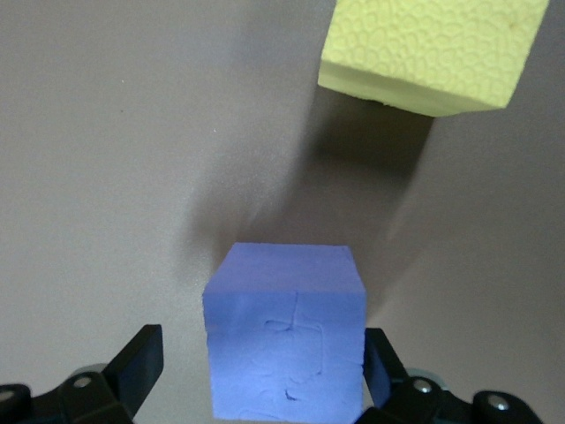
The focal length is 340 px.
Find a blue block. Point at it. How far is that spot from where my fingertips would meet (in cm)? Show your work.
Where the fingertips would meet: at (263, 345), depth ~ 16.4 cm
Blue block: at (285, 305), depth ~ 13.1 cm
Forward = object depth - fingertip depth = 13.1 - 16.4 = -3.3 cm
Right of the fingertips ~ 1.0 cm
Down from the fingertips ~ -2.8 cm
Straight-line distance = sqrt(forward**2 + right**2 + down**2) = sqrt((-3.3)**2 + 1.0**2 + (-2.8)**2) = 4.4 cm
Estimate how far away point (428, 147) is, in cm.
16.9
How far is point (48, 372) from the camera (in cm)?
21.8
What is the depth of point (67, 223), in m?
0.194
